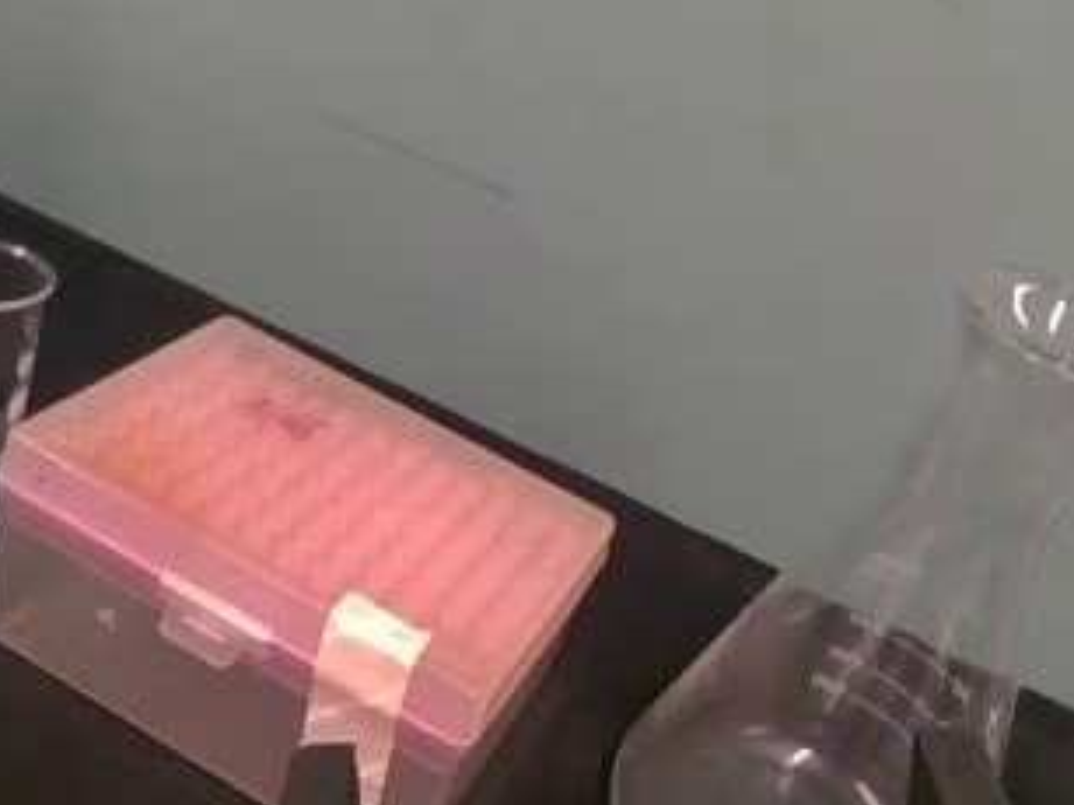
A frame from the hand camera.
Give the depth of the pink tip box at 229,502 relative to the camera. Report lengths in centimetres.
29.3 cm

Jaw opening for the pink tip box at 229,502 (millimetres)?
117 mm

